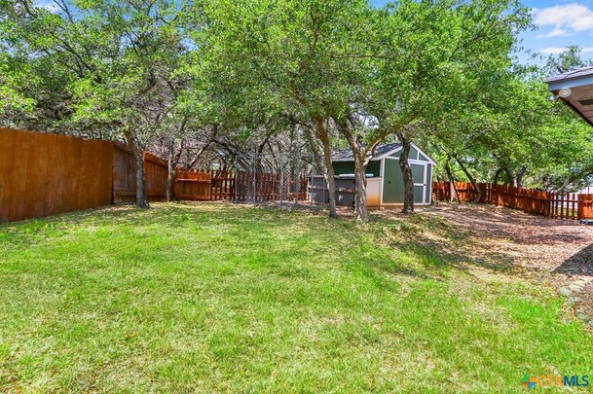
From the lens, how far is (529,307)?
134 inches

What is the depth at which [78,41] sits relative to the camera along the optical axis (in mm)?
7739

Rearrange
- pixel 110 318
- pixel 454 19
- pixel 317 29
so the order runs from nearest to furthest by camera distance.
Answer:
1. pixel 110 318
2. pixel 317 29
3. pixel 454 19

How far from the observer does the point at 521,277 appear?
472 centimetres

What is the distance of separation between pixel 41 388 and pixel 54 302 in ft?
4.00

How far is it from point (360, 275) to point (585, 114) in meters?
4.67

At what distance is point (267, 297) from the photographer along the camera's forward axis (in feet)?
10.6

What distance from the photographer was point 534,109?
845 cm

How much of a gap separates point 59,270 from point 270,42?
16.9 feet

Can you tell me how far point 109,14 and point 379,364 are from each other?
9708mm

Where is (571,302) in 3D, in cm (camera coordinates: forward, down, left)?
(363, 114, -297)

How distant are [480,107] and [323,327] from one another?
21.9 feet

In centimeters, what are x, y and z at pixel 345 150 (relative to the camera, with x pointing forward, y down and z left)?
(1541, -218, -226)

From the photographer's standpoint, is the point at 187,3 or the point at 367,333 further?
the point at 187,3

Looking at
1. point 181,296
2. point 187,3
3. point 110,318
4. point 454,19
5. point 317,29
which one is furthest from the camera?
point 187,3

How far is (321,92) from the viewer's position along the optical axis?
6.89m

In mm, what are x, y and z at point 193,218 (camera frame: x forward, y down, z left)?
(7839, 511, 2463)

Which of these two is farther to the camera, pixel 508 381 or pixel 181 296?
pixel 181 296

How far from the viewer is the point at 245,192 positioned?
45.2ft

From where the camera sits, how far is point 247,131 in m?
9.99

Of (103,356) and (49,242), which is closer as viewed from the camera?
(103,356)

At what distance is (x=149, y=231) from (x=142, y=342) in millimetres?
4001

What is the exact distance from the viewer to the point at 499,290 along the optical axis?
158 inches
